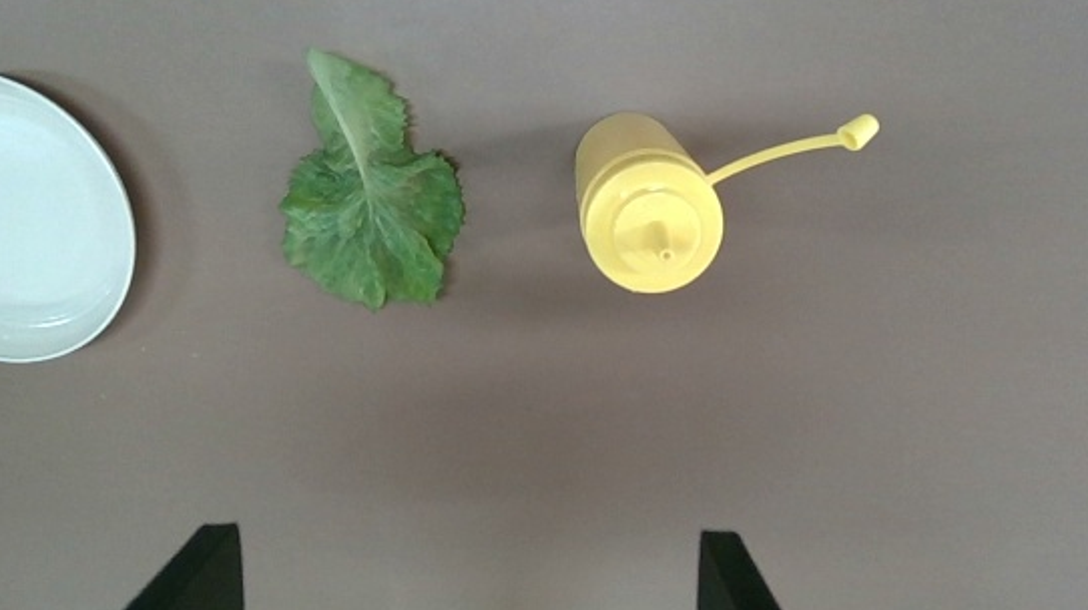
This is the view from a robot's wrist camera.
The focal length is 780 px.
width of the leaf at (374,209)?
Maybe 11.2 cm.

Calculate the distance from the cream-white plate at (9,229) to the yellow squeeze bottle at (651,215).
Looks like 45.2 cm.

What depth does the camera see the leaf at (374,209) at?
It's roughly 49.4 cm from the lens.

